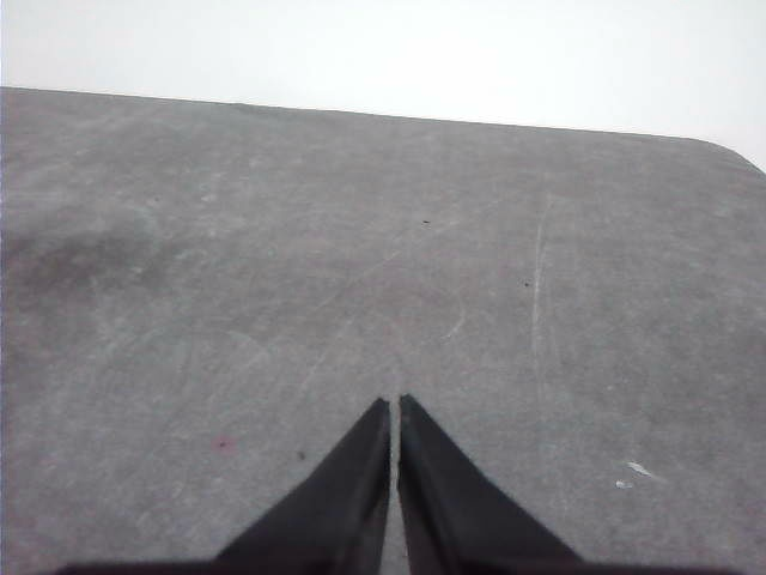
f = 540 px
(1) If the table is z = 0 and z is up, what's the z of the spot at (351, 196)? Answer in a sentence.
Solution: The spot at (351, 196) is 0.0 centimeters above the table.
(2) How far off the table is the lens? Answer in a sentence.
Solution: The camera is 20.6 centimeters above the table.
